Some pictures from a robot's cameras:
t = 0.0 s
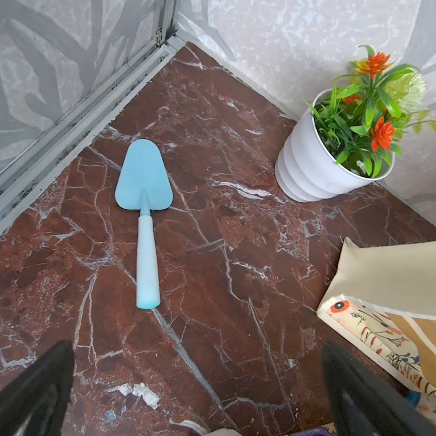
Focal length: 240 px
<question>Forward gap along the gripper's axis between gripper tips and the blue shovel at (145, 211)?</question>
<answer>216 millimetres</answer>
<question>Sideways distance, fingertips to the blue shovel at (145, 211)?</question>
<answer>left 68 millimetres</answer>
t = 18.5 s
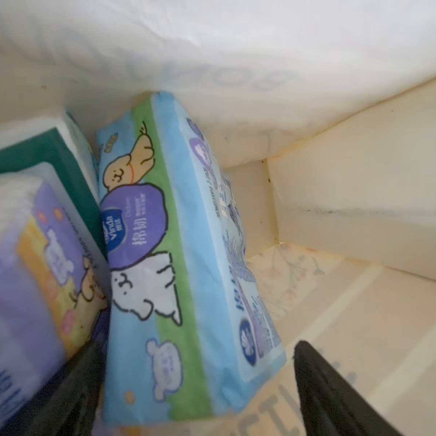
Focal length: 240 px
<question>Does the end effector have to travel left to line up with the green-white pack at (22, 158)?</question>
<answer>yes</answer>
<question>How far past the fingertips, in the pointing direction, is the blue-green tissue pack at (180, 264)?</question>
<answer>15 millimetres</answer>
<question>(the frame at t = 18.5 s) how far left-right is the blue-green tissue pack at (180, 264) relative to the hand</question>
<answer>left 8 millimetres</answer>
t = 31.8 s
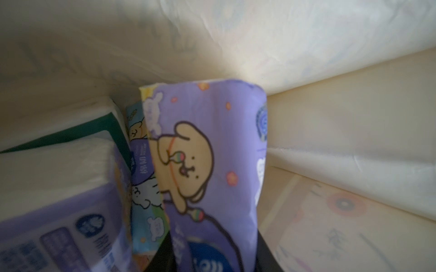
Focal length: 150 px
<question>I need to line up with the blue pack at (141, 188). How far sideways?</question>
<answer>left 62 millimetres</answer>
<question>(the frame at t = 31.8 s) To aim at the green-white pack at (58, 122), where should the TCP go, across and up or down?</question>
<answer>left 108 millimetres / up 48 millimetres</answer>
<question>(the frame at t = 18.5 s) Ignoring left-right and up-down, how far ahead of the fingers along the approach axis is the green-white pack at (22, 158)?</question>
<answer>32 millimetres</answer>
